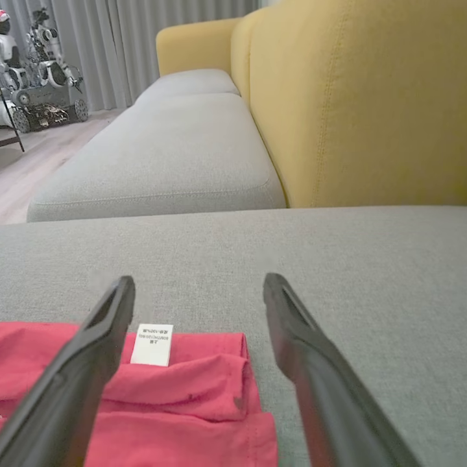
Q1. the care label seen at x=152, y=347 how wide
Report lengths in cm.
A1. ~2.5 cm

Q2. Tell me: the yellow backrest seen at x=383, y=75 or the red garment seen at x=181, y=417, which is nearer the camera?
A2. the red garment

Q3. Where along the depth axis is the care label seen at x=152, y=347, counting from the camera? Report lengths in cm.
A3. ~22.6 cm

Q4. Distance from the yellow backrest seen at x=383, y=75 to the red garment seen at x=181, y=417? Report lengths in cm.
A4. ~51.8 cm

